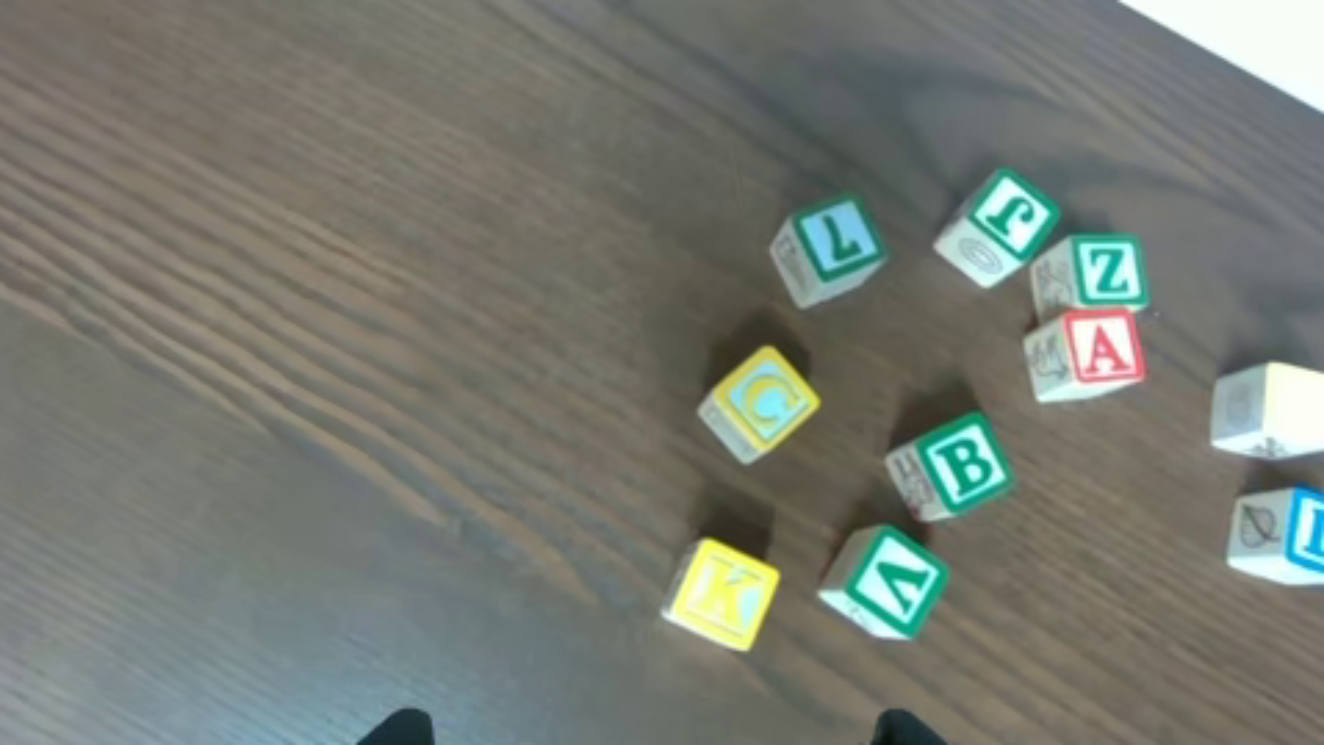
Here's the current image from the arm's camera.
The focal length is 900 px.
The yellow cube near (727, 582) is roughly 33 mm across.
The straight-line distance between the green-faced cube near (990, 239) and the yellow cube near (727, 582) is 170 mm.
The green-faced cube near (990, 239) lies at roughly 349 mm from the camera.
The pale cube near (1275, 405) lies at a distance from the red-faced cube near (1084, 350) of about 82 mm.
